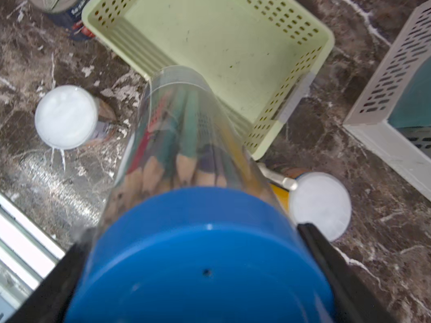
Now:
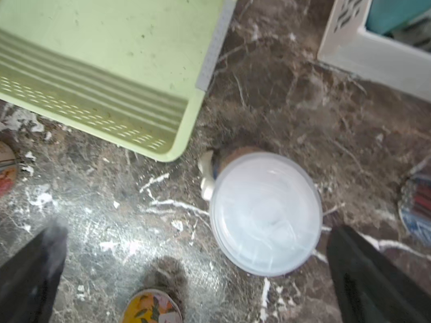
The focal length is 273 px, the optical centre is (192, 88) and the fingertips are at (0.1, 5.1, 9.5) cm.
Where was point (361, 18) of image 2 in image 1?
[386, 113]
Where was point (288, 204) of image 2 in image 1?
[334, 206]
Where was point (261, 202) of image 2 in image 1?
[320, 201]
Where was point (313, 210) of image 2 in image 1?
[347, 215]
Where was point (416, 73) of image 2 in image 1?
[404, 158]
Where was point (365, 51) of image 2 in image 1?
[380, 134]
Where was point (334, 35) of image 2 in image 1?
[360, 114]
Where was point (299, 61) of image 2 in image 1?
[330, 122]
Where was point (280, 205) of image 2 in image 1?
[330, 206]
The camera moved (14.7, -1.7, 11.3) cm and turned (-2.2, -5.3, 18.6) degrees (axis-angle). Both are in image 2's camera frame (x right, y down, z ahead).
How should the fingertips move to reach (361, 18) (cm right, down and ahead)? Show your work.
Same point in image 1: (386, 113)
Lens distortion: small
Corrected for the turn = (386, 113) rotated by (2.2, 5.3, -18.6) degrees = (423, 32)
Parallax in x = 423 - 361 = 62 px
Pixels from centre = 423 - 192 = 231 px
Depth = (focal length * move right - pixels from centre * move ahead) / parallax = (273 * 14.7 - 231 * 11.3) / 62 = (4013.1 - 2610.3) / 62 = 1402.8 / 62 = 22.6 cm
Right of the camera ~ 14.0 cm
Down from the camera ~ -5.5 cm
Offset = (right, down, depth) - fingertips = (14.0, -5.5, 22.6) - (0.1, 5.1, 9.5) = (13.9, -10.6, 13.1) cm
Is that point where the fingertips would close? no
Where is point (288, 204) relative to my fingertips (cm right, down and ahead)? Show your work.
Same point in image 1: (334, 206)
Lens distortion: small
Corrected for the turn = (334, 206) rotated by (2.2, 5.3, -18.6) degrees = (396, 143)
Parallax in x = 396 - 288 = 108 px
Pixels from centre = 396 - 192 = 204 px
Depth = (focal length * move right - pixels from centre * move ahead) / parallax = (273 * 14.7 - 204 * 11.3) / 108 = (4013.1 - 2305.2) / 108 = 1707.9 / 108 = 15.8 cm
Right of the camera ~ 5.5 cm
Down from the camera ~ 6.2 cm
Offset = (right, down, depth) - fingertips = (5.5, 6.2, 15.8) - (0.1, 5.1, 9.5) = (5.4, 1.1, 6.3) cm
Is that point where the fingertips would close? no
